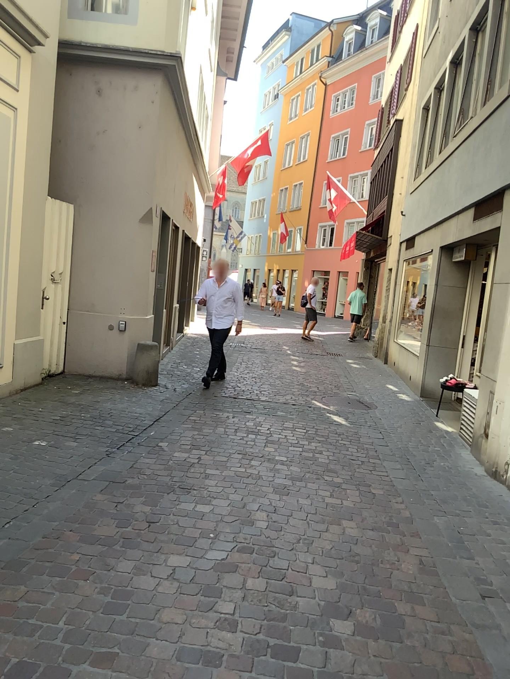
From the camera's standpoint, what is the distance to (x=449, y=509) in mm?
3969

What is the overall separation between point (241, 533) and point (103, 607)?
0.99 metres

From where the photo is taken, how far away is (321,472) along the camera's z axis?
14.6 ft

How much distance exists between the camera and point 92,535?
9.83 ft

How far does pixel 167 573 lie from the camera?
8.77 ft

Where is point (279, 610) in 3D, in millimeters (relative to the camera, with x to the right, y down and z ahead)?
(99, 1184, 2457)

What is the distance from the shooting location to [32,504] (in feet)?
11.0

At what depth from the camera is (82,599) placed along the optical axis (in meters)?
2.40

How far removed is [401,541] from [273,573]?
963 mm

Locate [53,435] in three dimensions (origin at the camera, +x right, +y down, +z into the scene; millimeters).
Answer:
(-1673, 805, 4668)

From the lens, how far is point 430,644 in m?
2.35

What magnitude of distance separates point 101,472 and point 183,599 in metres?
1.71

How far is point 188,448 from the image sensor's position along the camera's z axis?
4695 mm

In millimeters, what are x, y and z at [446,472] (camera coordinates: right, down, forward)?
(1617, 1147, 4816)

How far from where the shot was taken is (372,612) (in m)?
2.53
